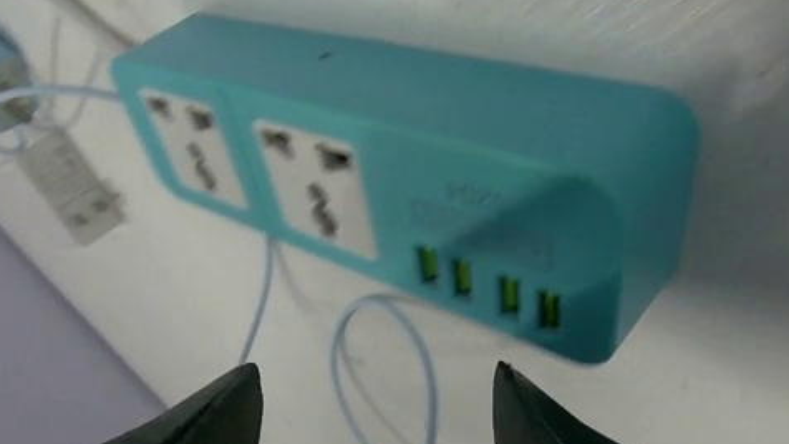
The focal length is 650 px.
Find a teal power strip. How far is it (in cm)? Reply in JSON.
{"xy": [514, 194], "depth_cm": 11.8}
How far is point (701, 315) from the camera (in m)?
0.149
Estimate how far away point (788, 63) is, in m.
0.106
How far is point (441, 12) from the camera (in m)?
0.142
